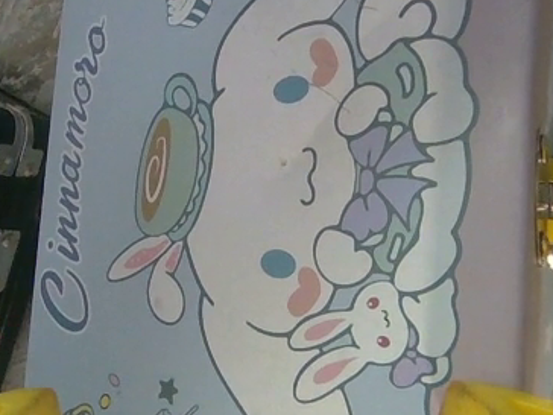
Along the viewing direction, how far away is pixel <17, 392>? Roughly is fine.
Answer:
3 in
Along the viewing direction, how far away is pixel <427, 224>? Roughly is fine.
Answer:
4 in
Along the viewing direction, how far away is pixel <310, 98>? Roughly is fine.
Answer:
5 in
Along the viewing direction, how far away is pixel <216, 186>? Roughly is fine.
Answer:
5 in
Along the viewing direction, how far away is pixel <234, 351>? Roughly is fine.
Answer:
5 in
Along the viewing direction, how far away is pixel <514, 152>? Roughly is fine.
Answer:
4 in
